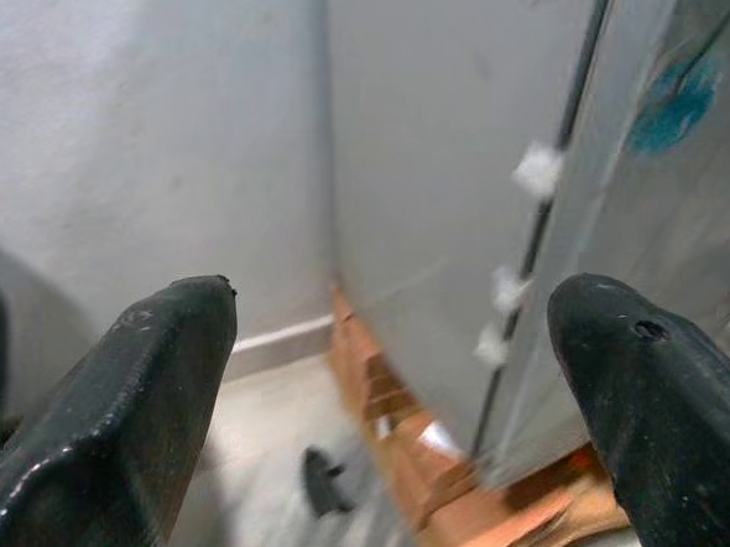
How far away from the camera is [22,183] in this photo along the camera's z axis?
2.067ft

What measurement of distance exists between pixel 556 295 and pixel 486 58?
1.098 ft

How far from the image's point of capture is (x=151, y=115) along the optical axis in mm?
644

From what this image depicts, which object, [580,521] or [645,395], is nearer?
[645,395]

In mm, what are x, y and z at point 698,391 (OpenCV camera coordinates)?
(42, 15, 63)

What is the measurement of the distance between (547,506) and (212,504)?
1.734 feet

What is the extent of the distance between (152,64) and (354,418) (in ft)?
2.13

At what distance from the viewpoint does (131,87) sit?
24.26 inches

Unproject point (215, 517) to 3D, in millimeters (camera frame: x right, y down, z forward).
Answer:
(-238, 391, 803)

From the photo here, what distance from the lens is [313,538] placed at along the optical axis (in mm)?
786

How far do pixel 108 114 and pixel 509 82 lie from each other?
497 millimetres

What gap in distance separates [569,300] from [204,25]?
638 mm

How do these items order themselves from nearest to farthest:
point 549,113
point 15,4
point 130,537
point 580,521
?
point 130,537
point 549,113
point 15,4
point 580,521

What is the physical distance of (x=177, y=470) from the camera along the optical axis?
0.07m

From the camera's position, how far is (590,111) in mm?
325

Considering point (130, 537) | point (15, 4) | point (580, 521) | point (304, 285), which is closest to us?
point (130, 537)

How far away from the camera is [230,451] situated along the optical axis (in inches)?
34.47

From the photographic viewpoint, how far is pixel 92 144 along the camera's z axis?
63.6 centimetres

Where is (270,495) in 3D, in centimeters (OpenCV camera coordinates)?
(-15.6, 36.6, 82.8)

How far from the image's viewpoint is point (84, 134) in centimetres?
62.6

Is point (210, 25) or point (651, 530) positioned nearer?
point (651, 530)

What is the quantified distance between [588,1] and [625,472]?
30.9cm
